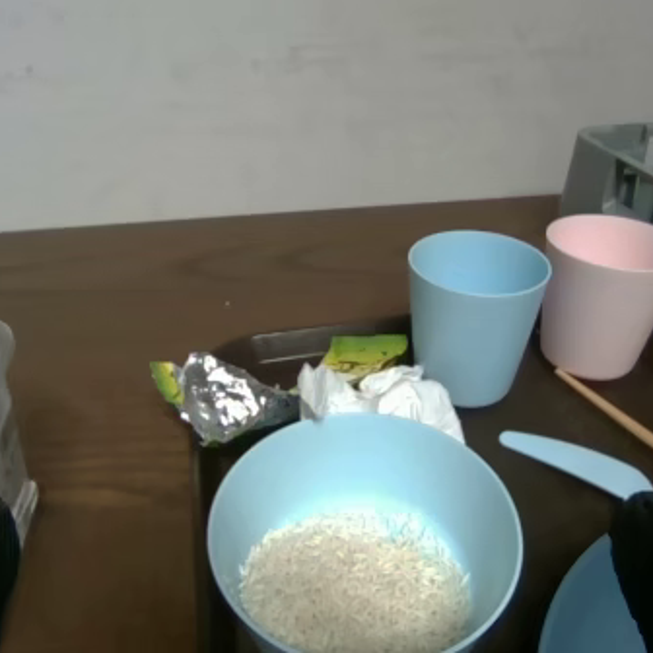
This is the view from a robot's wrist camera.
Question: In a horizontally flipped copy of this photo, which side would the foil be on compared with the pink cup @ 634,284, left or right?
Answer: Right

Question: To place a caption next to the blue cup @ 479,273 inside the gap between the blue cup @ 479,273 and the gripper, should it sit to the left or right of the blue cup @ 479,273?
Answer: Left

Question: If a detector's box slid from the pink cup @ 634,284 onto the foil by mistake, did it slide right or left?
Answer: Left

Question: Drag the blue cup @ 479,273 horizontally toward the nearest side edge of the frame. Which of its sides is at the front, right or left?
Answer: Right

